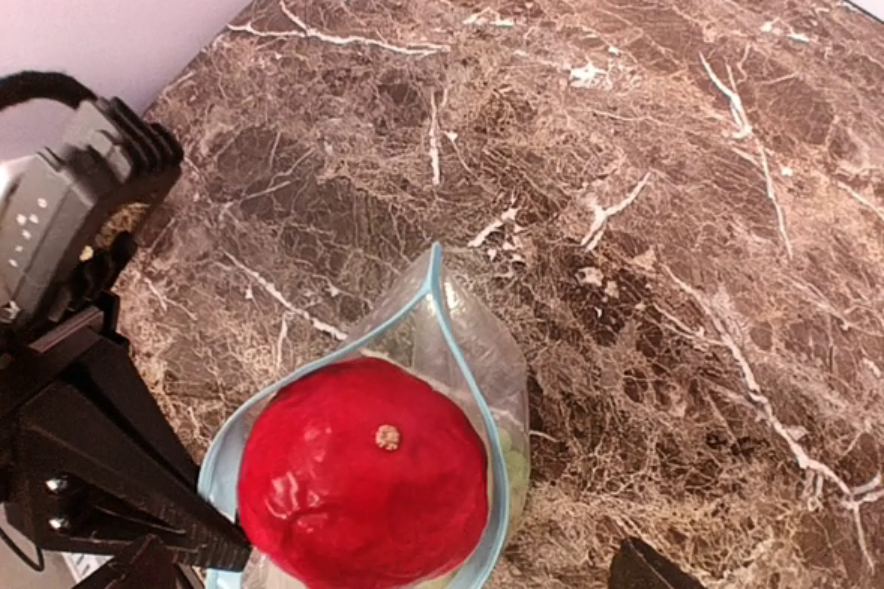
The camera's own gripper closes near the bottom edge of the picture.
The red fruit @ (362,486) — depth?
(A) 9 in (B) 5 in
-> B
